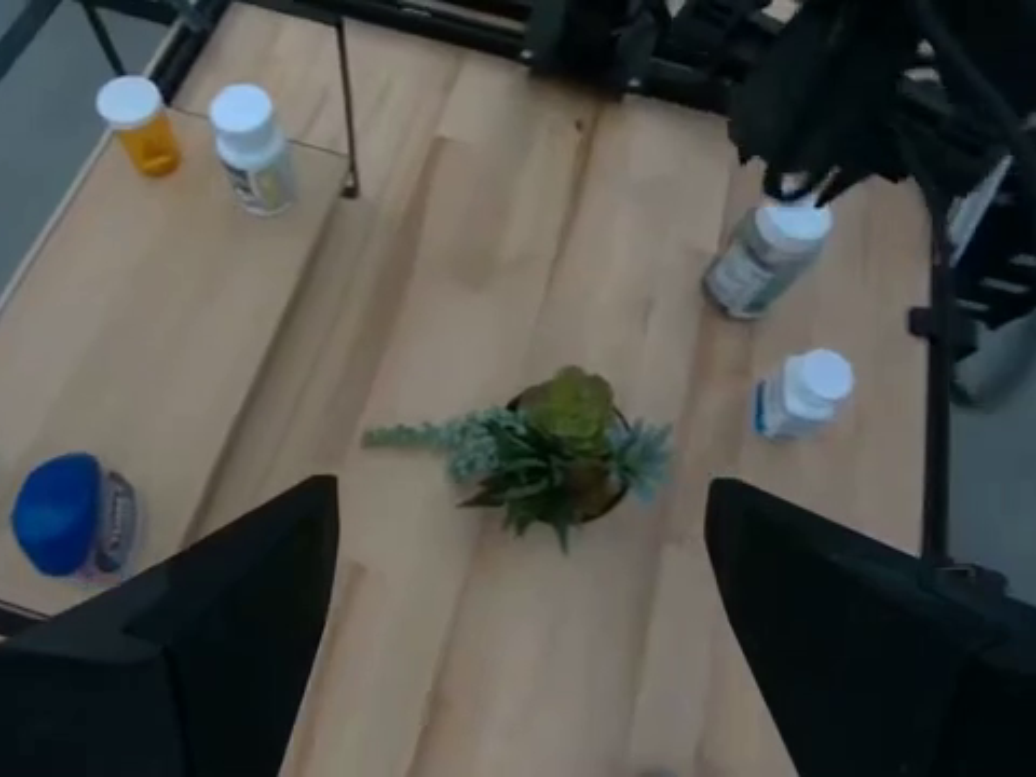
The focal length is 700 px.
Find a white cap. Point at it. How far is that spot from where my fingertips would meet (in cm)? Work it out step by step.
Where the fingertips would meet: pixel (535, 517), depth ≈ 11.0 cm
White cap: pixel (128, 96), depth ≈ 51.5 cm
Ahead = object depth − fingertip depth = 51.5 − 11.0 = 40.5 cm
Right of the fingertips ≈ -26.4 cm
Down from the fingertips ≈ -24.1 cm
Straight-line distance = √(ahead² + right² + down²) = √(40.5² + (-26.4)² + (-24.1)²) = 54.0 cm
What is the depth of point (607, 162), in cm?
66.4
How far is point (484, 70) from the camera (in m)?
0.700
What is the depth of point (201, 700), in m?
0.063
